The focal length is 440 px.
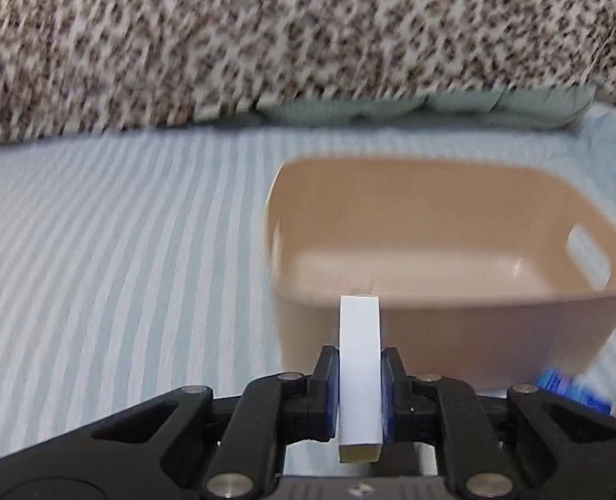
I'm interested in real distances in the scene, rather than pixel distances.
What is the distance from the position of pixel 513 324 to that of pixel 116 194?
488 millimetres

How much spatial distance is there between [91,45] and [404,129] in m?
0.56

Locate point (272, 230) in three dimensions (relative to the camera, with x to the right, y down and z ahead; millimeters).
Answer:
(-28, -15, 341)

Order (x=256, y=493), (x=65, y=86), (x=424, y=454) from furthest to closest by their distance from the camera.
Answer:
1. (x=65, y=86)
2. (x=424, y=454)
3. (x=256, y=493)

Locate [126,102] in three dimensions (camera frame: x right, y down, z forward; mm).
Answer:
(-296, -234, 643)

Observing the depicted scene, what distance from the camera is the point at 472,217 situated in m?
0.45

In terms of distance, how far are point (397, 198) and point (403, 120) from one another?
40.1cm

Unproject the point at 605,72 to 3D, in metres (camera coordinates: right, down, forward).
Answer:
(0.630, -0.389, 0.738)

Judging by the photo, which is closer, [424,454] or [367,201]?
[424,454]

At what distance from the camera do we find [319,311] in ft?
0.85

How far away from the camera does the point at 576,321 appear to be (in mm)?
269

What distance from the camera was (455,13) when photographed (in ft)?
2.04

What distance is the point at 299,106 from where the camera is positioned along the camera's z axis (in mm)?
714

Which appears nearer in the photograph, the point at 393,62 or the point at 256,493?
the point at 256,493

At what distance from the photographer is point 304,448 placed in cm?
29.0

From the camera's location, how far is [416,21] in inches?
24.44

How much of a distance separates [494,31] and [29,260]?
30.12 inches

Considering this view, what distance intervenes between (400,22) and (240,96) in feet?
0.92

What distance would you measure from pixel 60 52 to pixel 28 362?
1.729 ft

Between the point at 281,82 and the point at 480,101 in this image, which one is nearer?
the point at 281,82

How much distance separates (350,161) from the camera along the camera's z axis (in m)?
0.41

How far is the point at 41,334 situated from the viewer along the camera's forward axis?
1.132 ft

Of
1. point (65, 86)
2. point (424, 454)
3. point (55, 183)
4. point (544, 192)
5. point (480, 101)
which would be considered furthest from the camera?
point (480, 101)
